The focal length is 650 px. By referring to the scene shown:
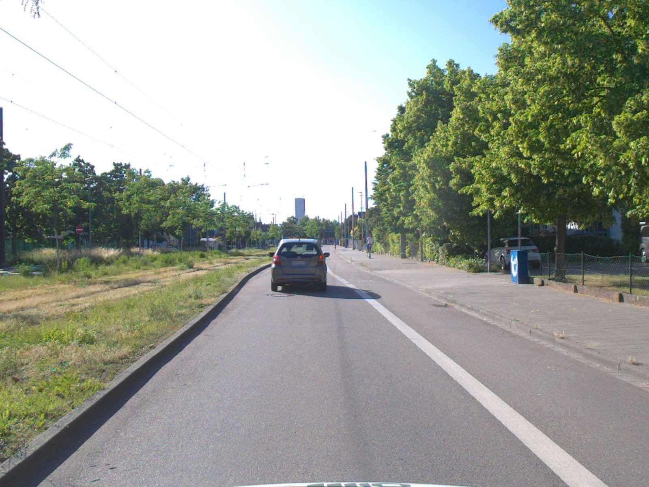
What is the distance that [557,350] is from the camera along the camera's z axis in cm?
914

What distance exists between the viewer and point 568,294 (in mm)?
15987

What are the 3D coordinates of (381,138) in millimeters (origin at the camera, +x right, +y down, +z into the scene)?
(4062, -7113, 46351)

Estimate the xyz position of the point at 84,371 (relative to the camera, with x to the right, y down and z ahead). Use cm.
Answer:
(-246, 125, 671)

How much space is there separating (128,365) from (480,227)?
24.0 meters

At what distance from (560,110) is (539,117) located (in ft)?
1.60

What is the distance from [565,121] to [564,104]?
323 mm

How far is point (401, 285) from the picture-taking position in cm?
2220

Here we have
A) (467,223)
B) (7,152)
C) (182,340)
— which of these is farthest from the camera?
(7,152)

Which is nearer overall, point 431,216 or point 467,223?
point 467,223

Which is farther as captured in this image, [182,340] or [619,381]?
[182,340]

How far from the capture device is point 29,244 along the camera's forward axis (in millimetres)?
67529

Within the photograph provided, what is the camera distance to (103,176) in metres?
75.0

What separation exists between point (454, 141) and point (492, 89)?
24.2 feet

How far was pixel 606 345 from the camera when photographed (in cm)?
887

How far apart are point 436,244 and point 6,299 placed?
24.6 m

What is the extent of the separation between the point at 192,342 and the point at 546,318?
6299 millimetres

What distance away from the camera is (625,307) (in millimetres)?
12846

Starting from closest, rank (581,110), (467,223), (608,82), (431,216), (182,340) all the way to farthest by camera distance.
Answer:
(182,340)
(581,110)
(608,82)
(467,223)
(431,216)

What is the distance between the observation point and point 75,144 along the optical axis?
31.1 meters

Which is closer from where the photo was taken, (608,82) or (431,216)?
(608,82)

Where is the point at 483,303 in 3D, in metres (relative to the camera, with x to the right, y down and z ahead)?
(3.55, 1.28, 14.59)

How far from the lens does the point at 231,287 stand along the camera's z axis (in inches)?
736
